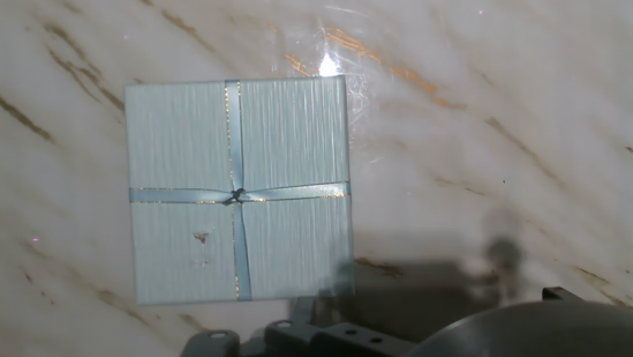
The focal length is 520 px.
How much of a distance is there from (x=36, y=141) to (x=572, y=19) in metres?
0.44

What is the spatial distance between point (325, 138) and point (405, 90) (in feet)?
0.34

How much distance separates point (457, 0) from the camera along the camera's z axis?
414 mm

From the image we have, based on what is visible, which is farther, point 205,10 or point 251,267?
point 205,10

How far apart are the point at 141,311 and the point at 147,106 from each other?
18.0 centimetres

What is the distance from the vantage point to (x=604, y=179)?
0.42m

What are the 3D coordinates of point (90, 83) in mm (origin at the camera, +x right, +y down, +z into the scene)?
(-181, -76, 427)

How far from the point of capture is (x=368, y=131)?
0.42m

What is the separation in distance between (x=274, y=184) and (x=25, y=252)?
0.23 m

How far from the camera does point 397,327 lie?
0.43 metres

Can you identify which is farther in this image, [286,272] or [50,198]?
[50,198]

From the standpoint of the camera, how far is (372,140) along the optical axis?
423mm

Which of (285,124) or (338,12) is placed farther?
(338,12)

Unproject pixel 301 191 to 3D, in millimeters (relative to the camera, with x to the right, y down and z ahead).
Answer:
(-10, 9, 355)

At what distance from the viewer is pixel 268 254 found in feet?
1.19

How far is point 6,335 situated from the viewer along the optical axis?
438mm

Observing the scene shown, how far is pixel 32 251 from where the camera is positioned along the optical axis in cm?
43.5

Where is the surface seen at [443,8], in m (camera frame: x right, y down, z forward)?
(0.102, -0.136, 0.415)

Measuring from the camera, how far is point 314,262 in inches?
14.41

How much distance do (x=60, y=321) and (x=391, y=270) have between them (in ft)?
0.90

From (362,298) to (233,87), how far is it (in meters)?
0.20
